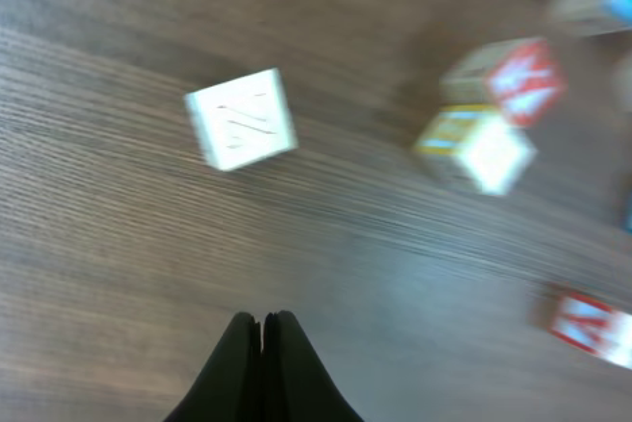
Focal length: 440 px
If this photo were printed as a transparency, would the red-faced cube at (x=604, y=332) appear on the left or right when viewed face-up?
right
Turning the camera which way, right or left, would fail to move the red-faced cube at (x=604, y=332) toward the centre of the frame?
left
